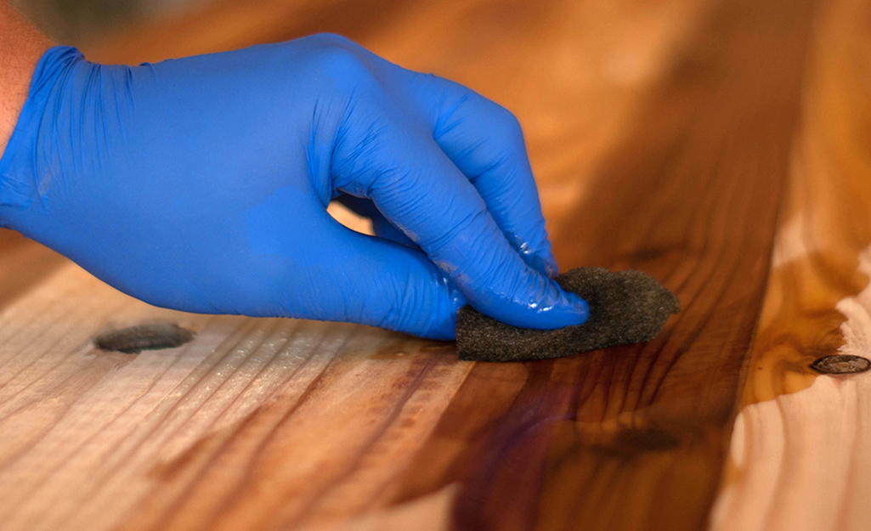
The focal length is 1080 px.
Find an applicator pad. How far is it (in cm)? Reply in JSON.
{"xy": [603, 326], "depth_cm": 29.9}
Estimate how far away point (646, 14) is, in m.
0.439
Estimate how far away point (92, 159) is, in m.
0.287
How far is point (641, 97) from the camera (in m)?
0.434
